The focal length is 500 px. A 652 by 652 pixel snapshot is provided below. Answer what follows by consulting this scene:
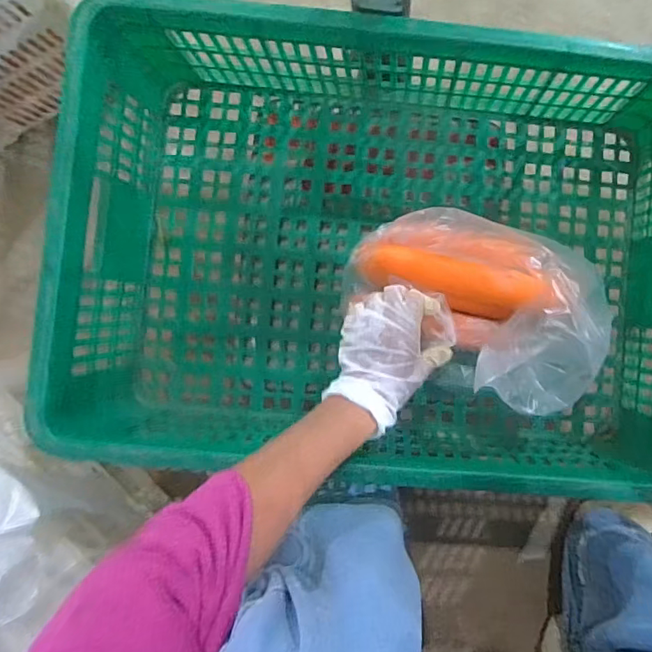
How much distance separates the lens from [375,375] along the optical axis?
1.410 ft

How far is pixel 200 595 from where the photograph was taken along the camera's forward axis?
29.0 centimetres

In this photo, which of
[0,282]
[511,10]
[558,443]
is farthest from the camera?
[0,282]

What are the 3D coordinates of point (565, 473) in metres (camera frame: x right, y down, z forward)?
(0.223, 0.137, 0.436)

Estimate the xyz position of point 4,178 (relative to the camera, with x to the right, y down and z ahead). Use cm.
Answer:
(-41.6, -20.0, 73.7)

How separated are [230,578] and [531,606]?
1.720 ft

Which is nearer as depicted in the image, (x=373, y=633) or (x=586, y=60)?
(x=373, y=633)

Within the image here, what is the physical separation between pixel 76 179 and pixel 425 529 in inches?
22.57

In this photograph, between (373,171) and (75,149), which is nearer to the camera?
(75,149)

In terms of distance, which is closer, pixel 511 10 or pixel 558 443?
pixel 558 443

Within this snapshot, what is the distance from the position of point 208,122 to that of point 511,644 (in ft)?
2.484

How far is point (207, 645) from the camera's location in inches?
10.95

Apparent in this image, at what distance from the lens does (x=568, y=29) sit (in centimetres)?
64.1

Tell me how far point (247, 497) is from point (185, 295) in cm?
32.4

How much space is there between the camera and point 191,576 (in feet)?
0.964

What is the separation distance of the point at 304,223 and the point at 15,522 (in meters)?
0.375

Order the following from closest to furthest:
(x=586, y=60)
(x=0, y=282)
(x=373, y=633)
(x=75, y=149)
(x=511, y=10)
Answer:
(x=373, y=633)
(x=586, y=60)
(x=75, y=149)
(x=511, y=10)
(x=0, y=282)

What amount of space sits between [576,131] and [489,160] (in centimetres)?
11.3

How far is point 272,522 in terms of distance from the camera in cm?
34.8

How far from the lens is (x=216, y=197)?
1.942ft

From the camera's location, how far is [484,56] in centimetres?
42.8

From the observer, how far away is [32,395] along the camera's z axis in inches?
18.45

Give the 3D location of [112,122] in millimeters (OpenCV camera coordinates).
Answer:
(-199, -198, 512)
